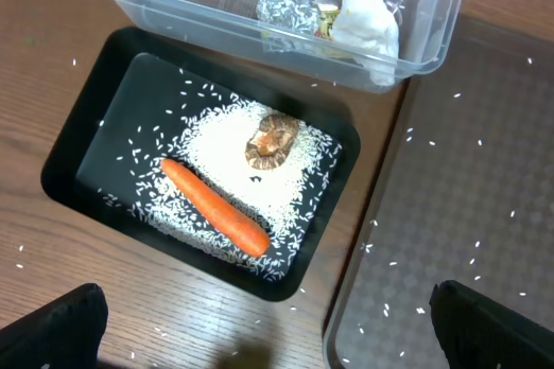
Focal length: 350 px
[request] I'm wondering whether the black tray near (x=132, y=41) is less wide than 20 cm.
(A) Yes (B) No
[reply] (B)
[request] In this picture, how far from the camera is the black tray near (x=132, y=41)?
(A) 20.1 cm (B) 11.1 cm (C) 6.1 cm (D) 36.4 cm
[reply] (D)
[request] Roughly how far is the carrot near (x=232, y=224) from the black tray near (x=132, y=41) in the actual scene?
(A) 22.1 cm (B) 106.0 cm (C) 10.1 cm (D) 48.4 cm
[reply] (A)
